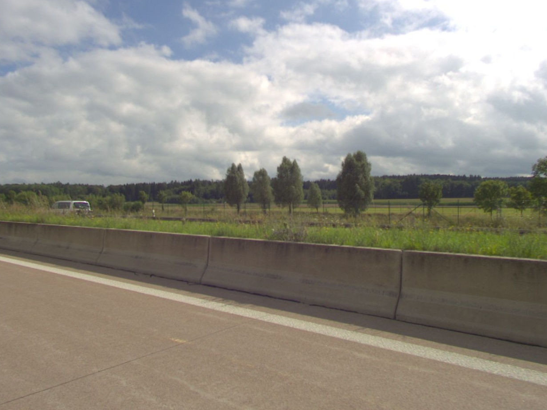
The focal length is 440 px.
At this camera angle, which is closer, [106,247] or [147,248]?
[147,248]

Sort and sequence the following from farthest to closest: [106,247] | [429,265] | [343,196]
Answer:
1. [343,196]
2. [106,247]
3. [429,265]

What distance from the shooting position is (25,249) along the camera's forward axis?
1220 cm

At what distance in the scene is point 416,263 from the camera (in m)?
5.44

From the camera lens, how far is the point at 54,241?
1134 centimetres

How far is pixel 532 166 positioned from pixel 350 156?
3565 centimetres

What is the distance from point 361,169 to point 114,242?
71906 millimetres

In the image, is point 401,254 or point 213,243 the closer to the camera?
point 401,254

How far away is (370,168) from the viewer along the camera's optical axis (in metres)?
80.1

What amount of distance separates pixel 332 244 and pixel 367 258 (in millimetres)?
583

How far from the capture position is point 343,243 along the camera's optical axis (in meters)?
6.42

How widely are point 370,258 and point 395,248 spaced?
0.37m

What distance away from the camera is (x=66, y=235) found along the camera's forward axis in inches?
432

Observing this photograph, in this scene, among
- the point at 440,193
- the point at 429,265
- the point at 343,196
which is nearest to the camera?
the point at 429,265

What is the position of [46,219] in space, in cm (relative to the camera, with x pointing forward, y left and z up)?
(1258, 662, -42)

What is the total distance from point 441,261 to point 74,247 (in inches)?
342

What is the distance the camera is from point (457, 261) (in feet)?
17.1

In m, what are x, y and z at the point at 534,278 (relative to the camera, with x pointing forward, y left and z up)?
(4.71, -2.67, -0.73)

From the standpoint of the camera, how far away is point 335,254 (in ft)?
20.3

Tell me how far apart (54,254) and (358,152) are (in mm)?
72210

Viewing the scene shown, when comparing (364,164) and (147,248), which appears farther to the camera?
(364,164)

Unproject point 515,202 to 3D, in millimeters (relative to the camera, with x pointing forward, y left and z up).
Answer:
(55453, -29309, 355)

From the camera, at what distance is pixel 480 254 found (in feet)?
16.5
